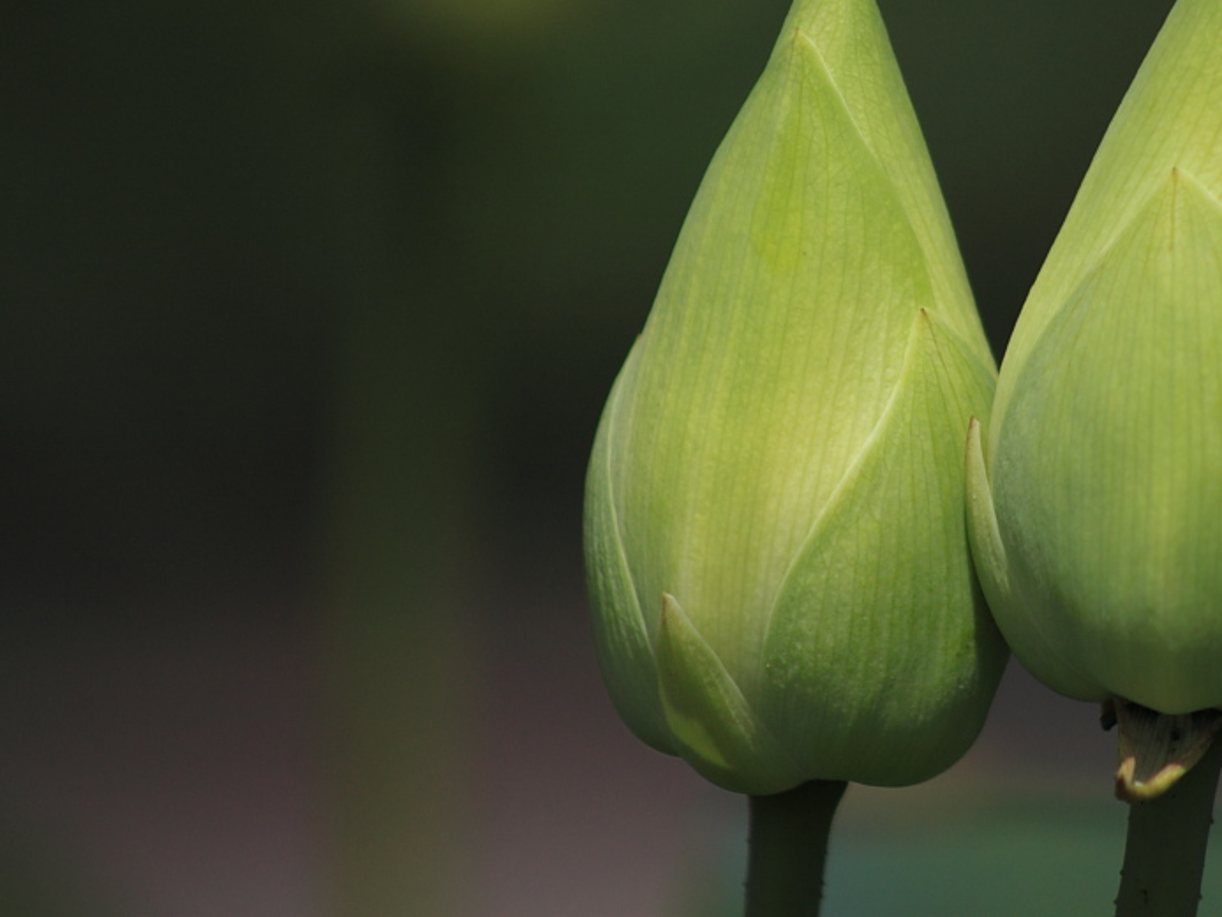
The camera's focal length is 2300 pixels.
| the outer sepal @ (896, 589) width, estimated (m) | 0.025 |
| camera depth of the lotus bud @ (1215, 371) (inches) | 9.9 |
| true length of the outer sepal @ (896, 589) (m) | 0.056 |
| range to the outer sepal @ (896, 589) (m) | 0.273 |
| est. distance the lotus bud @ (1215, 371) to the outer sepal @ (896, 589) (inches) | 1.9 |
